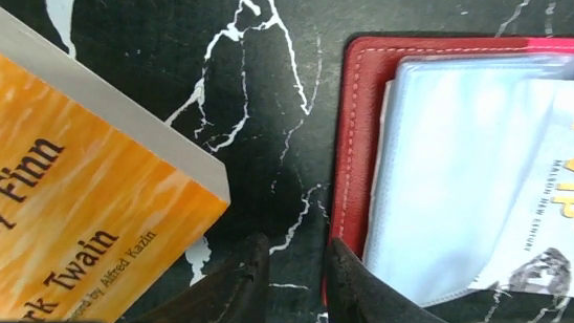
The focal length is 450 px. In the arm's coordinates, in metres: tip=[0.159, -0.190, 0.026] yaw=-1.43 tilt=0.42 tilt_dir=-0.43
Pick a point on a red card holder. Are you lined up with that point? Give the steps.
Red card holder: pixel (373, 55)
Going straight down, the gripper lands at: (287, 223)
Offset right in the image: about 0.025 m
Offset up in the image: about 0.058 m
Image right, in the arm's axes = (cos(yaw), sin(yaw)) = (cos(-1.43), sin(-1.43)) = (0.140, -0.990)
Image up, in the arm's axes = (-sin(yaw), cos(yaw)) = (0.990, 0.140)
Move = offset right * image right + offset up * image up = 0.025 * (0.140, -0.990) + 0.058 * (0.990, 0.140) = (0.061, -0.017) m
New position = tip + move = (0.159, -0.190) + (0.061, -0.017) = (0.220, -0.207) m
Distance to move = sqrt(0.061^2 + (-0.017)^2) = 0.063 m
Lined up (within 0.02 m)? 0.063 >= 0.02, so no
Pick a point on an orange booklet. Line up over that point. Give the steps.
Orange booklet: pixel (43, 196)
Going straight down, the gripper lands at: (287, 223)
Offset right in the image: about -0.065 m
Offset up in the image: about 0.033 m
Image right, in the arm's axes = (cos(yaw), sin(yaw)) = (cos(-1.43), sin(-1.43)) = (0.140, -0.990)
Image up, in the arm's axes = (-sin(yaw), cos(yaw)) = (0.990, 0.140)
Move = offset right * image right + offset up * image up = -0.065 * (0.140, -0.990) + 0.033 * (0.990, 0.140) = (0.024, 0.069) m
New position = tip + move = (0.159, -0.190) + (0.024, 0.069) = (0.183, -0.121) m
Distance to move = sqrt(0.024^2 + 0.069^2) = 0.073 m
Lined up before the move (within 0.02 m)? 0.073 >= 0.02, so no
